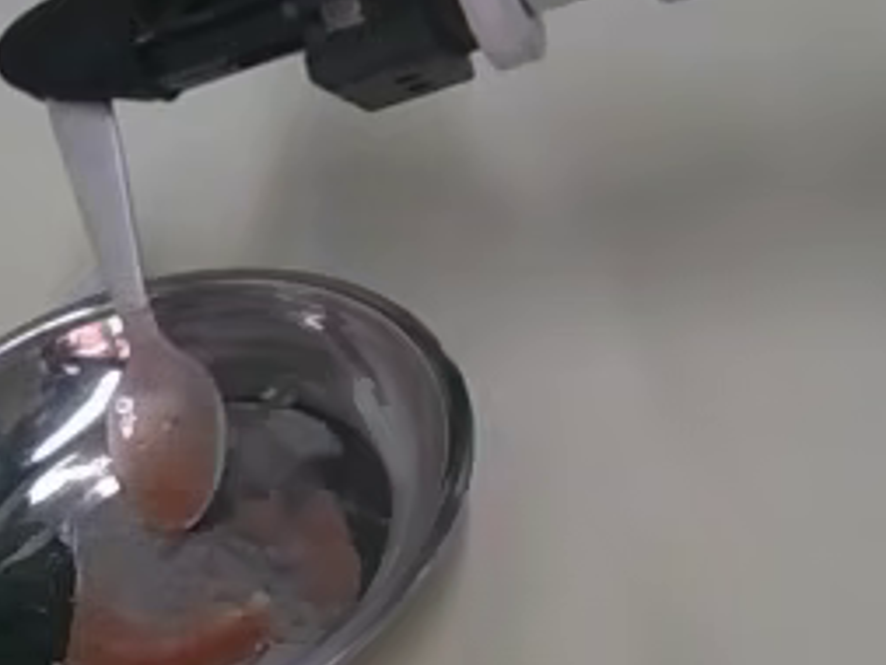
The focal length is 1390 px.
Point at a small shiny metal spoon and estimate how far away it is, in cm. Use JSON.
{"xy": [169, 418], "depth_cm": 31.6}
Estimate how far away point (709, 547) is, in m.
0.270
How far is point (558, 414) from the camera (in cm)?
30.4
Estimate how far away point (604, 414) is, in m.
0.302
